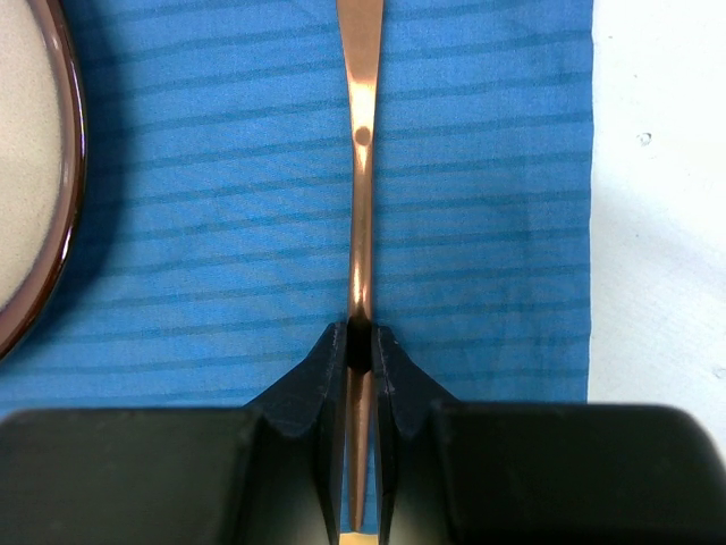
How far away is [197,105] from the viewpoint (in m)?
0.14

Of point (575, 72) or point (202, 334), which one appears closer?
point (575, 72)

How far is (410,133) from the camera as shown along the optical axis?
0.464 ft

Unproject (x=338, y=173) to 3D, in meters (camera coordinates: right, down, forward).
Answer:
(-0.007, -0.032, 0.145)

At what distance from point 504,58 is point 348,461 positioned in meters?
0.14

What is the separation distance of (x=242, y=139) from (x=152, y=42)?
0.04 m

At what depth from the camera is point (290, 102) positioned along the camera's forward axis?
0.14 metres

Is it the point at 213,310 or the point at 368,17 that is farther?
the point at 213,310

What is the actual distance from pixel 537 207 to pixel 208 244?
0.11 m

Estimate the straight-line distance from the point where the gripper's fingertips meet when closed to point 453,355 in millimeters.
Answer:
33

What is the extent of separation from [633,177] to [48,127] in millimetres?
192

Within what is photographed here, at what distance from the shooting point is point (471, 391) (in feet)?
0.50

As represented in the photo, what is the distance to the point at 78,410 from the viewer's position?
34 millimetres

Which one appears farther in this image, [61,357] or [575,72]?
[61,357]

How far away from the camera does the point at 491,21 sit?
0.440ft

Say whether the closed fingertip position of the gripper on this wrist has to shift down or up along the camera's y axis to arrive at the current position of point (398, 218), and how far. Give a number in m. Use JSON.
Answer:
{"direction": "up", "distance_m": 0.038}

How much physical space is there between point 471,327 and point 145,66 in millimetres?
136

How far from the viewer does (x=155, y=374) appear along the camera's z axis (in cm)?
15.9

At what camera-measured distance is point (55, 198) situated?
14.9 centimetres

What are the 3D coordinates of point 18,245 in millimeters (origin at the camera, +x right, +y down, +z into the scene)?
(-117, -9, 152)

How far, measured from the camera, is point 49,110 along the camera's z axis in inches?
5.71

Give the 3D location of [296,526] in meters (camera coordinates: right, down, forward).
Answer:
(-0.008, 0.034, 0.058)

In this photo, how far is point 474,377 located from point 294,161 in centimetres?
9.4

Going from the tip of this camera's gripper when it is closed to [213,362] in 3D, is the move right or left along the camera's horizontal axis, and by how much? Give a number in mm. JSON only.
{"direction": "left", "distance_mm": 51}

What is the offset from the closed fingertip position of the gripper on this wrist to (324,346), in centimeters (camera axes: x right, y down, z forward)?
(-0.9, -0.1, -3.2)
